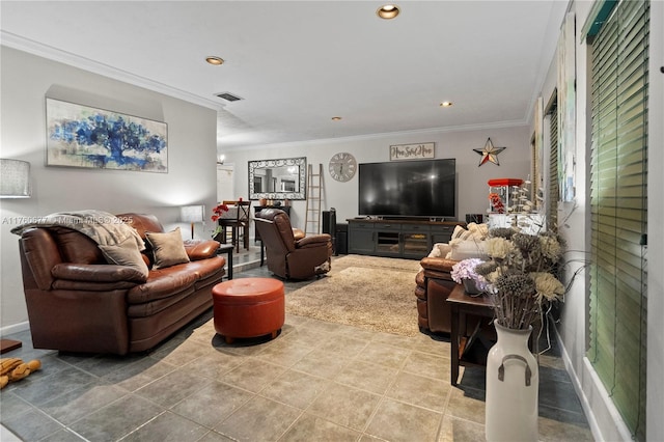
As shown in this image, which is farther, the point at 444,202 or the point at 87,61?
the point at 444,202

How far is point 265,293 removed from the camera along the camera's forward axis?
270 cm

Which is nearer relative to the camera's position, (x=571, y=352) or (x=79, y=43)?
(x=571, y=352)

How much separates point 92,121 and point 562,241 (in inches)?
162

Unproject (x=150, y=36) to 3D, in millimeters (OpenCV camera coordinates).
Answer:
(-1522, -1548, 2859)

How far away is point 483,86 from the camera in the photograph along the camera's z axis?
411 centimetres

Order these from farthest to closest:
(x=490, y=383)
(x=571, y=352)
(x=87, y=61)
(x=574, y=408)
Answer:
(x=87, y=61) > (x=571, y=352) > (x=574, y=408) > (x=490, y=383)

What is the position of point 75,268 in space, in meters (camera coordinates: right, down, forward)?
(-1.76, 0.32, 2.34)

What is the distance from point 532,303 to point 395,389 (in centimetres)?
102

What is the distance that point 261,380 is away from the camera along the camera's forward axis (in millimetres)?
2133

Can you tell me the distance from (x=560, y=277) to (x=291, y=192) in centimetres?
621

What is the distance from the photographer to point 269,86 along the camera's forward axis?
4.09 metres

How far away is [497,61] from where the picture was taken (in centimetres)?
339

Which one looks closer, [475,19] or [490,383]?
[490,383]

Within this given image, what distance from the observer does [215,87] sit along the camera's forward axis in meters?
4.12

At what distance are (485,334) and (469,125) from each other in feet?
15.3

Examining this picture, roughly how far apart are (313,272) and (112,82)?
322 centimetres

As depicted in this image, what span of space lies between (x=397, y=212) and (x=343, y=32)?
430 cm

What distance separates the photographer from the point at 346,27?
8.92 ft

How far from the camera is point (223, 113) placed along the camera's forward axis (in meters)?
5.32

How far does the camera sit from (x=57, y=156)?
10.5 ft

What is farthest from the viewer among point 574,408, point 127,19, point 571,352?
point 127,19

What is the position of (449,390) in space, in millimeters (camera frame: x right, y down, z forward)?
(695, 1001, 2008)
